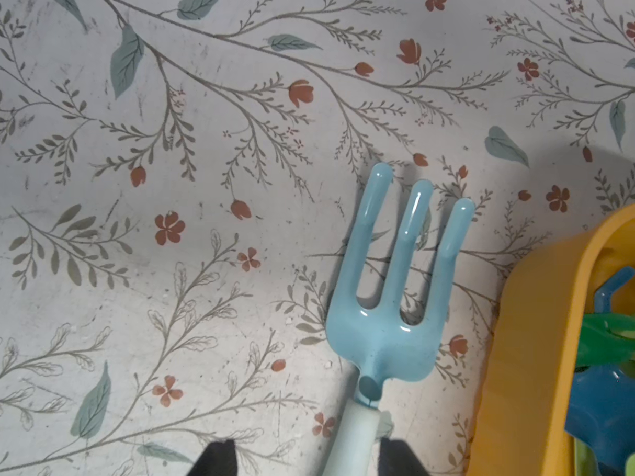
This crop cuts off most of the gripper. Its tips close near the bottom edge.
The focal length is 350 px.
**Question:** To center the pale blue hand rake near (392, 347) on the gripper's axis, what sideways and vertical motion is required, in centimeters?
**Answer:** Right by 4.8 cm, down by 3.6 cm

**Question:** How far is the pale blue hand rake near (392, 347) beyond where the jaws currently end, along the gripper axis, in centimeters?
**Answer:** 8.5 cm

